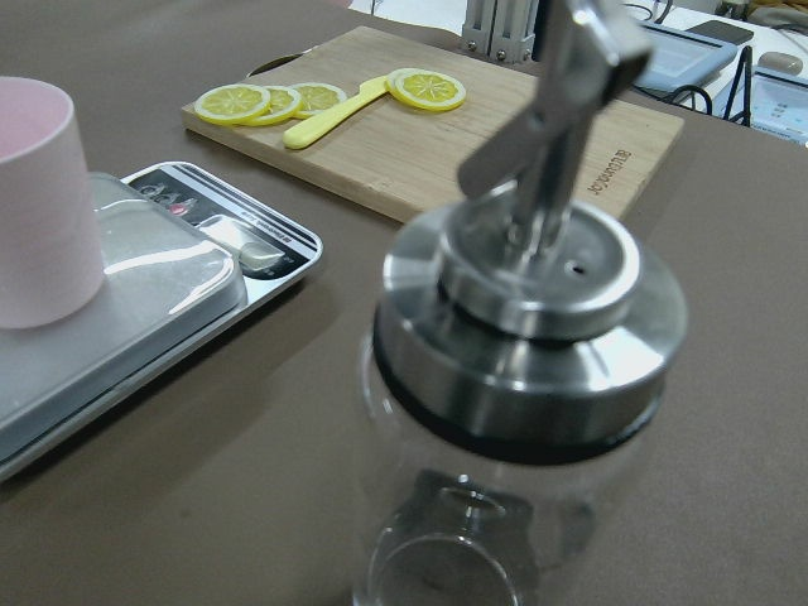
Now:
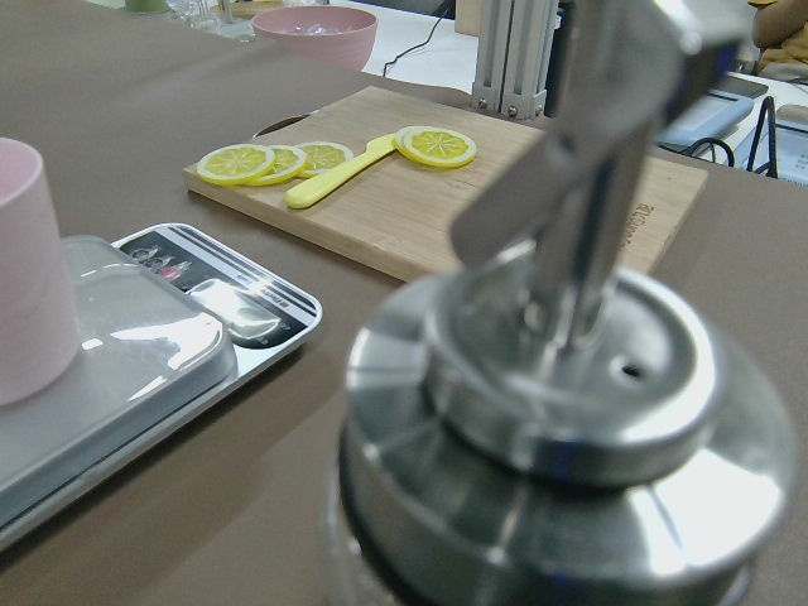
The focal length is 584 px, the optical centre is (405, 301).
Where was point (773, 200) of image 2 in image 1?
[743, 148]
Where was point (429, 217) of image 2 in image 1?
[420, 159]
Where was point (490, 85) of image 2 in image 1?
[480, 27]
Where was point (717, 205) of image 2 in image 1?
[691, 151]
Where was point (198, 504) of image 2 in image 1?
[218, 413]
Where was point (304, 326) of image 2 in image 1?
[307, 259]
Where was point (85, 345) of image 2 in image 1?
[108, 274]
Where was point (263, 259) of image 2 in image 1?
[264, 197]
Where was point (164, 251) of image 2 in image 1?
[170, 189]
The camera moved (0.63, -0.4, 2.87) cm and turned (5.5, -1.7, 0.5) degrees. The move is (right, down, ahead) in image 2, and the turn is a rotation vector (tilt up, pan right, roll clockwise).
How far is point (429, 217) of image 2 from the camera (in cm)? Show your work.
Match in image 1: (420, 159)
Lens distortion: small
With the camera's turn undone = (420, 159) rotated by (-5.5, 1.7, -0.5) degrees = (436, 217)
Shift in x = 436 - 429 = 7 px, too small to triangulate
Depth: about 38.7 cm
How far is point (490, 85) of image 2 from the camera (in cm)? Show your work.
Match in image 1: (480, 27)
Lens distortion: small
With the camera's turn undone = (480, 27) rotated by (-5.5, 1.7, -0.5) degrees = (492, 91)
Shift in y = 91 - 85 = 6 px, too small to triangulate
Depth: about 55.8 cm
